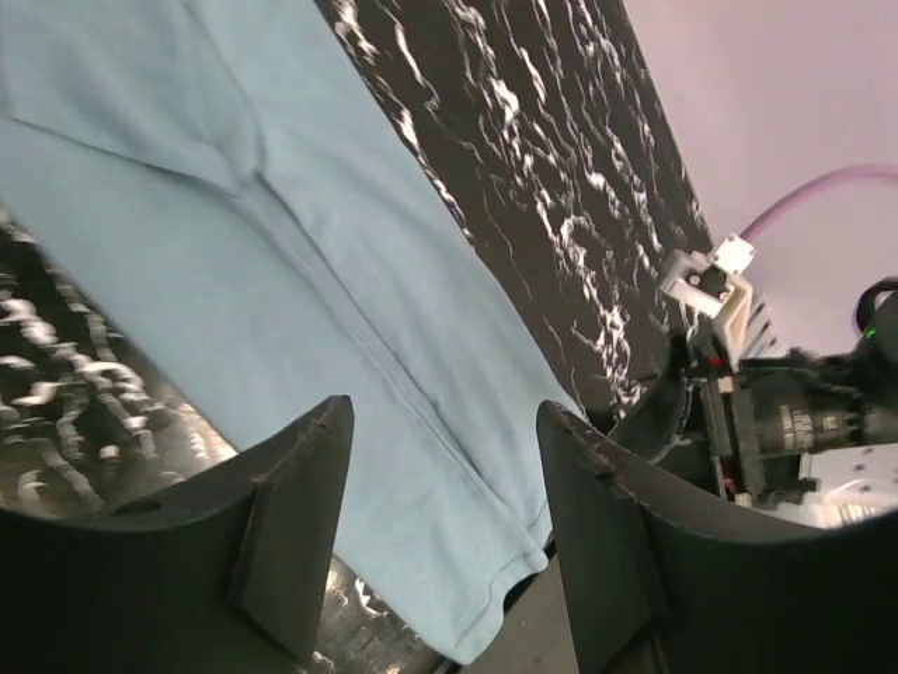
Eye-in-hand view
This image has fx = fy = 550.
Looking at this frame, how far are the fingertips from the blue cloth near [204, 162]? Measure in inches. Roughly is fine.

about 11 in

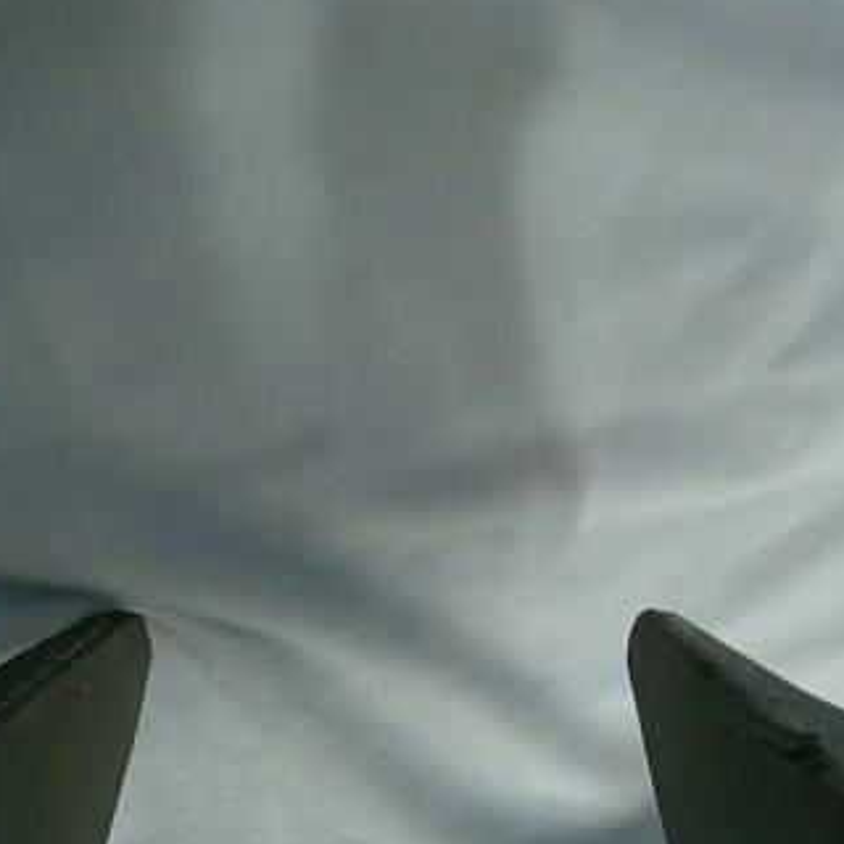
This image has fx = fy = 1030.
Looking at this frame, how far are the fingertips from the cloth near [383, 272]? Measure in inches. Roughly is fine.

about 2 in

